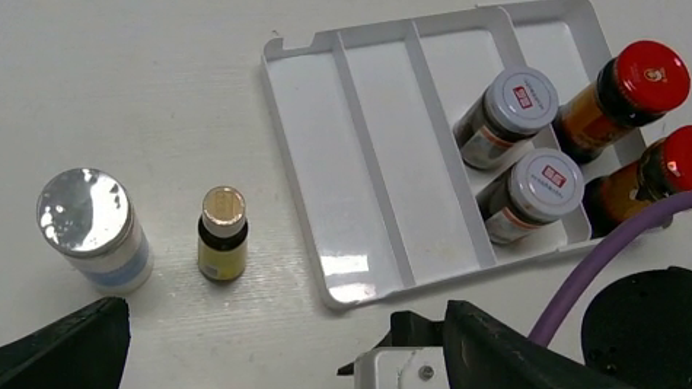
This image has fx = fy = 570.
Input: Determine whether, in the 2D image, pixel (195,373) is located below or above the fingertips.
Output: Below
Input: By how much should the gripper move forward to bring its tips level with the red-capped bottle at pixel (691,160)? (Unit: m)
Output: 0.263 m
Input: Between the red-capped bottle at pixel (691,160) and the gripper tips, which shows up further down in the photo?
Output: The gripper tips
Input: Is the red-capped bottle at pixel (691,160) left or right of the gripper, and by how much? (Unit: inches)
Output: Right 12.4 in
